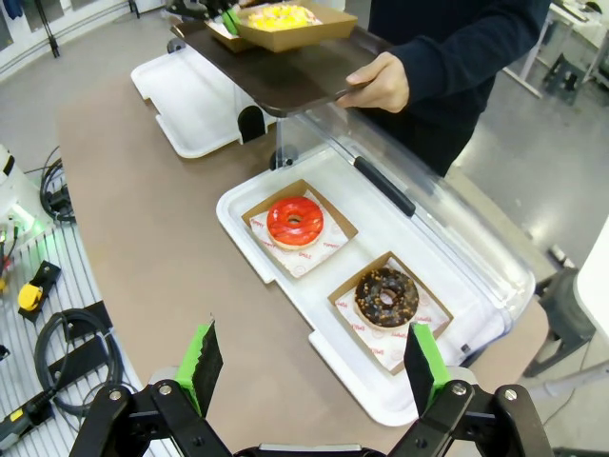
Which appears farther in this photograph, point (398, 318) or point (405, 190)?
point (398, 318)

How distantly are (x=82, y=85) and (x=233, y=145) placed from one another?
254.4 cm

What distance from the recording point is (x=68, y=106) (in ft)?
2.537

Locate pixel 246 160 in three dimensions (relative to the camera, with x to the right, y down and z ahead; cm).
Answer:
(-11.3, -14.6, 65.2)

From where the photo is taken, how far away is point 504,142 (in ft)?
6.854

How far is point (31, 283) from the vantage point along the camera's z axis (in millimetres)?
621

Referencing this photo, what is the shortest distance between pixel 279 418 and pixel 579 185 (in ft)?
8.497

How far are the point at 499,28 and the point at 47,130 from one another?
273.4 cm

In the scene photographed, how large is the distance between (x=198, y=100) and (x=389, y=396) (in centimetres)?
72.2

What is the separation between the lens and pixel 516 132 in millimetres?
2159

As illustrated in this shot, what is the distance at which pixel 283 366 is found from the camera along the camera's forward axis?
1.502ft

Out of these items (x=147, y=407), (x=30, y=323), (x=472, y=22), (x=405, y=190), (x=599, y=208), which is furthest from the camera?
(x=599, y=208)

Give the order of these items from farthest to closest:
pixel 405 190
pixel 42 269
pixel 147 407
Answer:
pixel 42 269, pixel 405 190, pixel 147 407

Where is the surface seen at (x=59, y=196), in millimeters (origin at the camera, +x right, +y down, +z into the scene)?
(-648, -103, 746)

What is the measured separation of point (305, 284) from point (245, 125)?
1.110ft

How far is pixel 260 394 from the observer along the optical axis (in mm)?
436

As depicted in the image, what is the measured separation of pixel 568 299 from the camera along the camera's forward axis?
40.25 inches

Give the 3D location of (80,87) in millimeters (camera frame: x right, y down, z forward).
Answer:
(-1845, -1220, 2226)

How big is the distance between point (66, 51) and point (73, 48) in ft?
0.305

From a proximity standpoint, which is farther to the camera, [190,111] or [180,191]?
[190,111]

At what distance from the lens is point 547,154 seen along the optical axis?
6.759ft

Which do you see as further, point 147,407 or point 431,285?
point 431,285

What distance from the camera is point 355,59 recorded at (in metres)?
0.464
